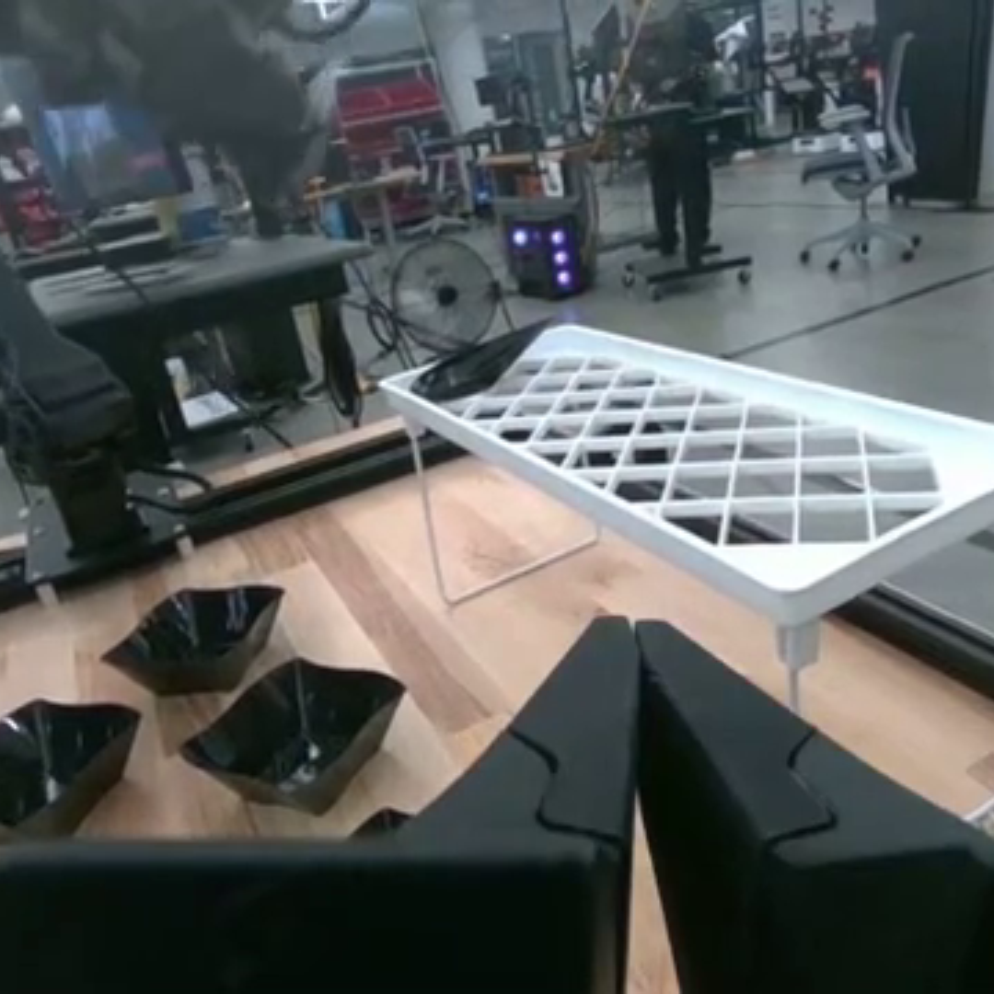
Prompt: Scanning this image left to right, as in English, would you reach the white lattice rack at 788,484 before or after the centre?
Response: After

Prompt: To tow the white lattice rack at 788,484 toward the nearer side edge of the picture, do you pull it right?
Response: Yes

